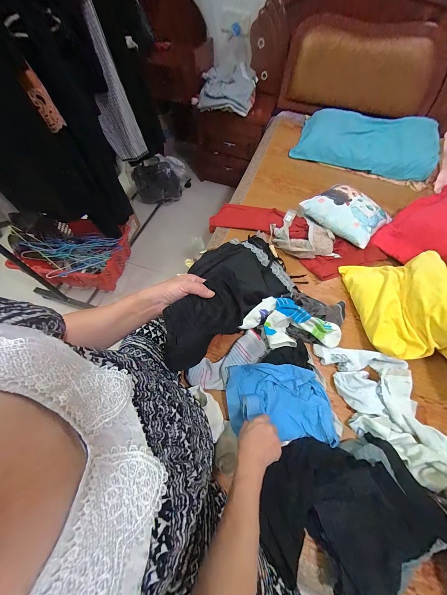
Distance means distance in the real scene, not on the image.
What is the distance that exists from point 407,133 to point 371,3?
0.613 m

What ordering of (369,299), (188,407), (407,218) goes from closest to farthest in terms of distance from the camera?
(188,407)
(369,299)
(407,218)

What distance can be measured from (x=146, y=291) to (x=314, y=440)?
0.535 metres

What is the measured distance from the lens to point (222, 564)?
29.1cm

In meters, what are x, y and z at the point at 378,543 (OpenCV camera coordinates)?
(0.303, 0.482, 0.426)

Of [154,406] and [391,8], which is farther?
[391,8]

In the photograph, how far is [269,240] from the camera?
884 millimetres

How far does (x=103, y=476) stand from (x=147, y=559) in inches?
3.07

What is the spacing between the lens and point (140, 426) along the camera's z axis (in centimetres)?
24.7

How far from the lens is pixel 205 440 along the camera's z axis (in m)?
0.392

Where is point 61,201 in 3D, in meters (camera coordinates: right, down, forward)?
(-0.768, -0.456, 1.037)

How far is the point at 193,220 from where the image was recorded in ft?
6.643

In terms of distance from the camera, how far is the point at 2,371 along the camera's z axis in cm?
18.0

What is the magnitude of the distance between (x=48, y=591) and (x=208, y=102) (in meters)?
1.681

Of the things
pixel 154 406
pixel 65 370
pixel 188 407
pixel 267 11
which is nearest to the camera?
pixel 65 370

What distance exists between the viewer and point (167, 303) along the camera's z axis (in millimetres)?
388

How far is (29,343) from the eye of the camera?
0.206m

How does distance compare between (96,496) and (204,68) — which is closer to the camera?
(96,496)

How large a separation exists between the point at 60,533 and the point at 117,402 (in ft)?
0.336

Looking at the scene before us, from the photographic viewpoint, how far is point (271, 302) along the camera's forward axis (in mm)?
674

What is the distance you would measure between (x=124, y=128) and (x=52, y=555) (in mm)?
1216

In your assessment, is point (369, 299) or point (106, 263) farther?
point (106, 263)

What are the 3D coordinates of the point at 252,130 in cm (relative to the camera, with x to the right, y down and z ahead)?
(17.9, -103.5, 134.8)
